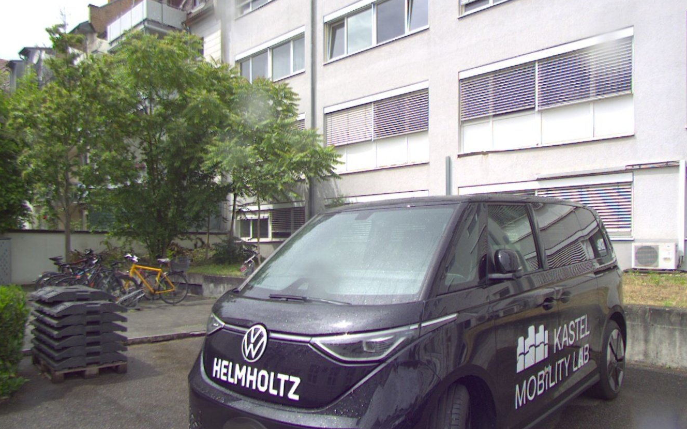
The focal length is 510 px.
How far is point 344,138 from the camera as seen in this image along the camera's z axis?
57.0 feet

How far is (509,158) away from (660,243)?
13.1 feet

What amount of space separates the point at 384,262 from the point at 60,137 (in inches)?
448

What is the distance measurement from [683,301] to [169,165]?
12394 mm

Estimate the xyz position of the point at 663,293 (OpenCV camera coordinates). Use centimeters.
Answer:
(443, 106, 721)

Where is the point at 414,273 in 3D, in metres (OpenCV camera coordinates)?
(0.65, 0.53, 4.74)

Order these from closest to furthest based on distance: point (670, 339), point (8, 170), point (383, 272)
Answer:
point (383, 272) < point (670, 339) < point (8, 170)

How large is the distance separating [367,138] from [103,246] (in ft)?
32.8

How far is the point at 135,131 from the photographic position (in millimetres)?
14220

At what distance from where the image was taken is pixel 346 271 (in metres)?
4.77

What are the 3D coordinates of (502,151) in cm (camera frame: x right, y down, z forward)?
(408, -156, 1353)

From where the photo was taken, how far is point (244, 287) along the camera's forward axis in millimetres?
3797

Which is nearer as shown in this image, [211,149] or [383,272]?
[383,272]

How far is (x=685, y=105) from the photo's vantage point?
10880 millimetres

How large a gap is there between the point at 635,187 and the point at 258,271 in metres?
10.4

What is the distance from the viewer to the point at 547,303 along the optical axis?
3.70 meters

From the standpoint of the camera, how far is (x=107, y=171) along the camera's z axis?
12827mm

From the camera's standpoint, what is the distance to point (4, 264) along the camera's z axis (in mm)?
15409

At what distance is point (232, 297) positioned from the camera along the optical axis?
383 cm

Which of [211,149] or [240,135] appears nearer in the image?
[211,149]

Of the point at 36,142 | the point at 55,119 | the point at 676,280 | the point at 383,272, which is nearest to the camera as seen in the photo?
the point at 383,272

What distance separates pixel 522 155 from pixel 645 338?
7442 millimetres
